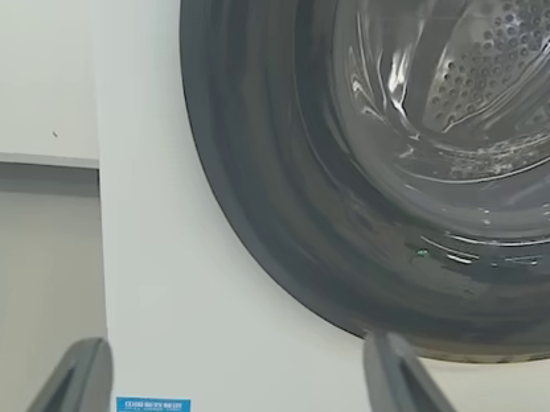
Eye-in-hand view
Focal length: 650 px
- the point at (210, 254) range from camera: 47.0 cm
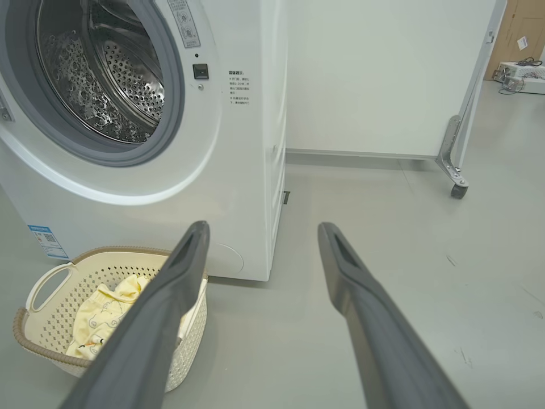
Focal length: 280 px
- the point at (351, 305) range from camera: 7.8 cm
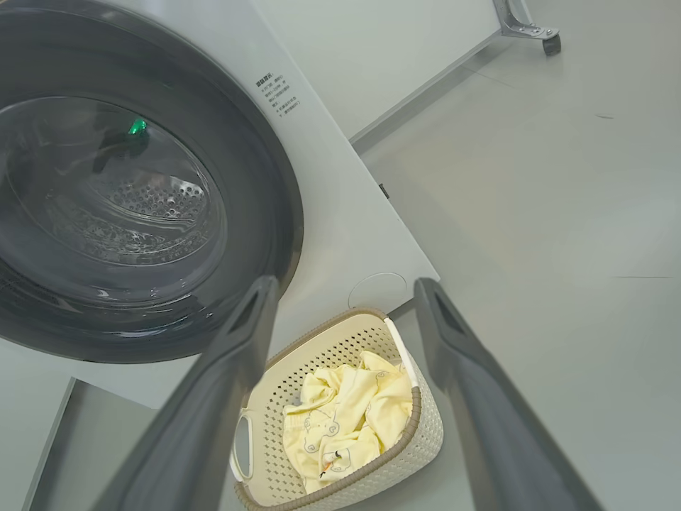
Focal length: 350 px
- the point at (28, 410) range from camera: 99.1 cm
